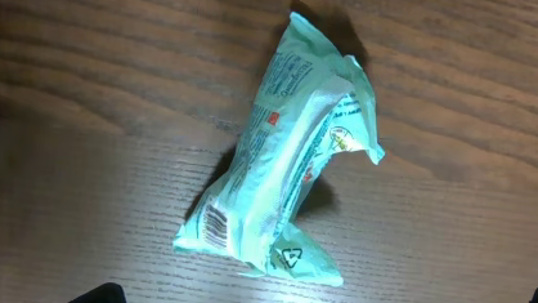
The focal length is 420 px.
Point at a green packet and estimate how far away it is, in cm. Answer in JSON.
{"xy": [313, 110], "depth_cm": 16.8}
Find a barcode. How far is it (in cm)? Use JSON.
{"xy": [215, 218], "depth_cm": 18.2}
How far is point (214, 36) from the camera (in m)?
0.200
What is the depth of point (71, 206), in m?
0.212
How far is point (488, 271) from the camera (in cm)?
24.3
